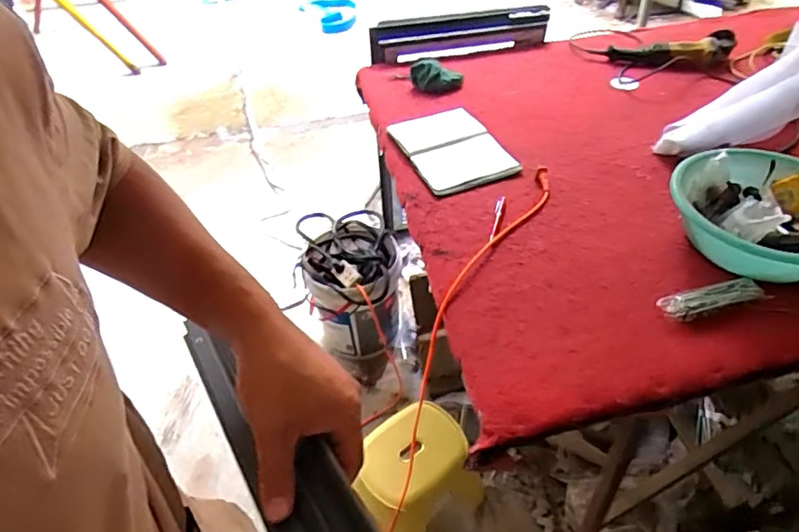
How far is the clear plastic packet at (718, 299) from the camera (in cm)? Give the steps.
Opposite edges: (662, 312), (760, 286)
Real size ≈ 16.4 cm
Size in the image = √((760 − 662)² + (312 − 286)²) = 101 px
Focal length ≈ 530 px
Distance from the camera = focal length × real size / size in the image = 530 × 16.4 / 101 = 86.1 cm
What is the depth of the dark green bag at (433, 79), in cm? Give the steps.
Opposite edges: (409, 71), (462, 84)
Real size ≈ 14.8 cm
Size in the image = √((462 − 409)² + (84 − 71)²) = 55 px
Distance from the camera = focal length × real size / size in the image = 530 × 14.8 / 55 = 142.6 cm
